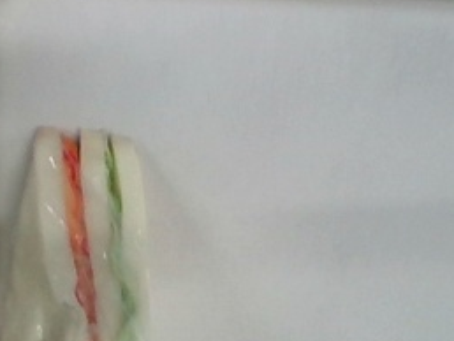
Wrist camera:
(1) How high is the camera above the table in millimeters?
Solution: The camera is at 325 mm.
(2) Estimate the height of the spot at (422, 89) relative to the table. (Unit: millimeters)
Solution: Its height is 0 mm.
